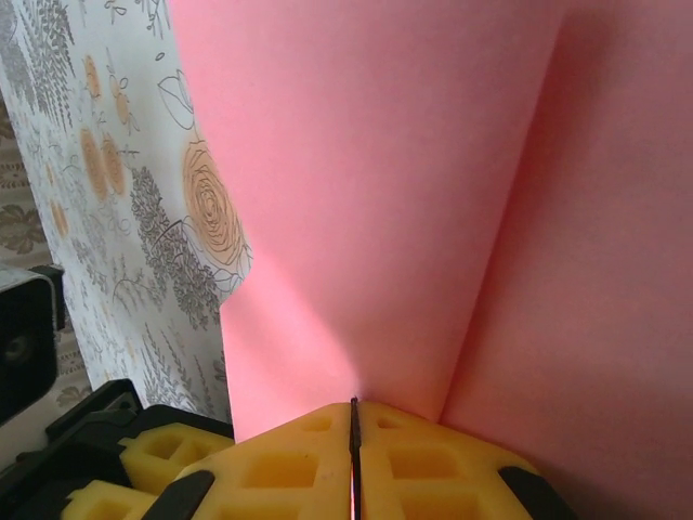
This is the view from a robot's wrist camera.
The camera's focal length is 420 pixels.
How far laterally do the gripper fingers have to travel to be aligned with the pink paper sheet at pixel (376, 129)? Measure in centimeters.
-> right by 0.3 centimeters
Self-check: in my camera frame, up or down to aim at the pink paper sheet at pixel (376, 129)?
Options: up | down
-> up
